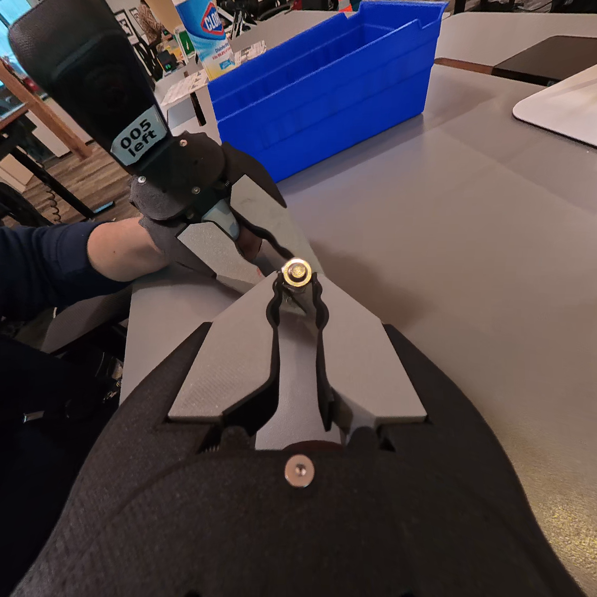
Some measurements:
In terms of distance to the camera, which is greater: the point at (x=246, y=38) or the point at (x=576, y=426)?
the point at (x=246, y=38)
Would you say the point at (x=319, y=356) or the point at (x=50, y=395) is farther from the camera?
the point at (x=50, y=395)
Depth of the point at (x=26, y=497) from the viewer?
8.5 inches
